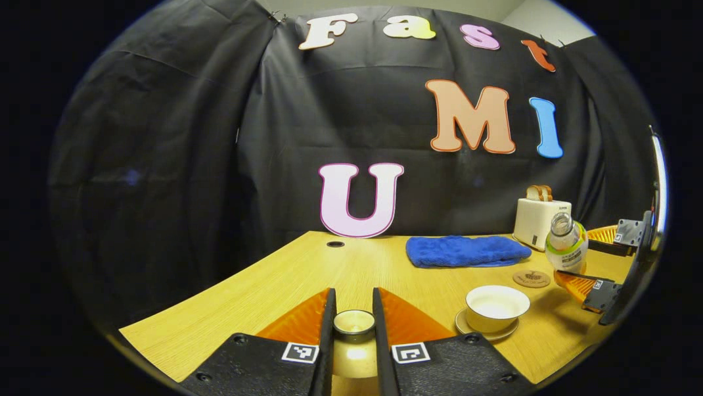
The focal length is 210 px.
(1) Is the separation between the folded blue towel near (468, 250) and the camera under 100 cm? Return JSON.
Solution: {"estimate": true}
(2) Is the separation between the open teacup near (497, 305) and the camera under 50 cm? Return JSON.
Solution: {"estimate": true}
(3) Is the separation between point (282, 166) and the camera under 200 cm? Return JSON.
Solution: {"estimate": true}
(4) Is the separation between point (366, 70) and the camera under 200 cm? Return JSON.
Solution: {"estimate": true}
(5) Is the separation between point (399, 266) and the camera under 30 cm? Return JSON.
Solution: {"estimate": false}
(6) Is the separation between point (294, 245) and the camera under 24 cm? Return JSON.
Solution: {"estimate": false}
